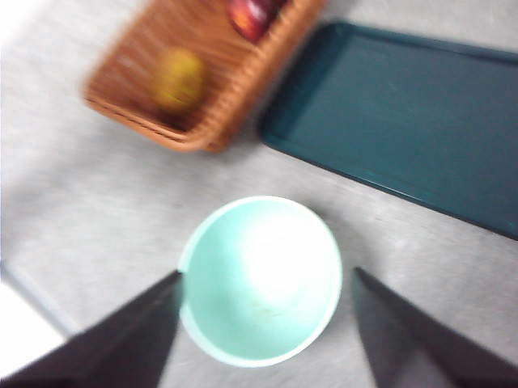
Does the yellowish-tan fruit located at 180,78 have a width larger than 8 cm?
nope
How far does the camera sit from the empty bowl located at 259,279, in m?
0.313 m
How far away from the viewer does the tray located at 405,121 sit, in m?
0.327 m
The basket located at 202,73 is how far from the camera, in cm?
38.1 cm
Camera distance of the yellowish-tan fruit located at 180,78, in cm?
36.8 cm
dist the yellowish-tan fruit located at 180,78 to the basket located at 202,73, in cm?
2.6 cm
